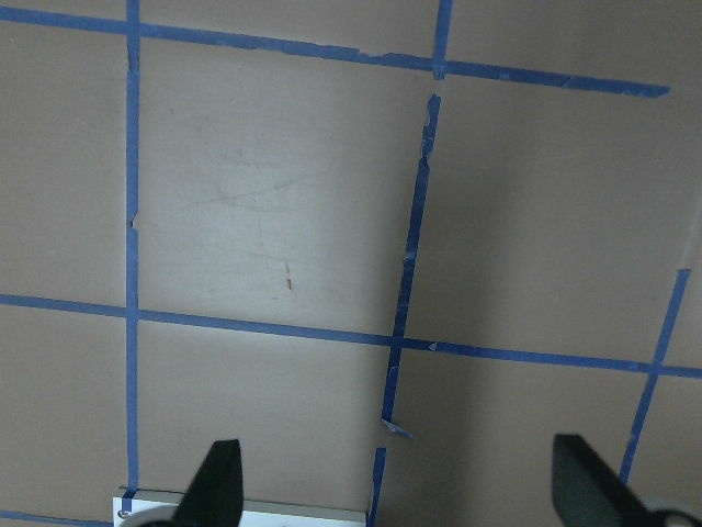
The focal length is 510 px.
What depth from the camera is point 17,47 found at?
15.70 inches

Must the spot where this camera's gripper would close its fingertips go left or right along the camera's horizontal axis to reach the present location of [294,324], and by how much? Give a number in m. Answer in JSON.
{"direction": "left", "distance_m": 0.066}

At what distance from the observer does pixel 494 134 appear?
41.5 centimetres

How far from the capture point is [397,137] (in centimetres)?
41.6

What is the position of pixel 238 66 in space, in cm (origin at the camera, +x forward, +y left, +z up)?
(40.2, 9.1, 15.7)

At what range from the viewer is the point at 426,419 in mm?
488

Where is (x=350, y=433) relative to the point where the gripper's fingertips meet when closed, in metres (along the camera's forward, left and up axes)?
(0.333, 0.016, -0.105)

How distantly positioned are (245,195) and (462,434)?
0.303 meters

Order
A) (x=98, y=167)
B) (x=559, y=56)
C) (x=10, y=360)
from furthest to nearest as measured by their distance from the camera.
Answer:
(x=10, y=360) → (x=98, y=167) → (x=559, y=56)

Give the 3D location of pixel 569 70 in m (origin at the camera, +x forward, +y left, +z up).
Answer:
(0.401, -0.170, 0.154)

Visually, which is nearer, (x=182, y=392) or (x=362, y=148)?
(x=362, y=148)

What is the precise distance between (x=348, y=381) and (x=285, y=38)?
30.0cm

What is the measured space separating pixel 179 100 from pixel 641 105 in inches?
14.61

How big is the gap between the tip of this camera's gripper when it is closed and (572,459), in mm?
53

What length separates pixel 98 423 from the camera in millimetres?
492

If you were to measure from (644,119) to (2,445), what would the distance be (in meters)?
0.659

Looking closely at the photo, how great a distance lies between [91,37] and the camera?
1.301 feet

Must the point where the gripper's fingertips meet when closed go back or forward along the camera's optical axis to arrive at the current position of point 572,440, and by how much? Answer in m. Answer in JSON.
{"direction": "back", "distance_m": 0.021}

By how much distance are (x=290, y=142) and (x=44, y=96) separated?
0.657 ft

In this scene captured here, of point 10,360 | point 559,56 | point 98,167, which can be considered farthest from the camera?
point 10,360

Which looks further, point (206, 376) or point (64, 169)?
point (206, 376)

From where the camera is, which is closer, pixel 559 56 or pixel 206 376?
pixel 559 56

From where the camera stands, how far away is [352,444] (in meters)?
0.496

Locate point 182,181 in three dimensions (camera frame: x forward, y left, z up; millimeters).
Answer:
(427, 144, 70)

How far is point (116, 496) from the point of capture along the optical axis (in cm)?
50.4

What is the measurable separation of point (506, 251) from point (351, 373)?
7.04 inches

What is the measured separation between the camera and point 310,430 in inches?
19.38
